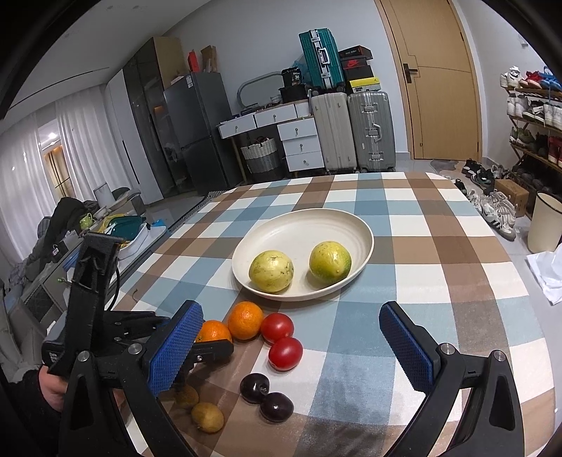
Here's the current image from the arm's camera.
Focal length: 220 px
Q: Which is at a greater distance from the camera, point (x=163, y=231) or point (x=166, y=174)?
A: Point (x=166, y=174).
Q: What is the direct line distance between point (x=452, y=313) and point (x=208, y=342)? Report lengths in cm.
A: 24.4 centimeters.
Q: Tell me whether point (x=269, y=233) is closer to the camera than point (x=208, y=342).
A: No.
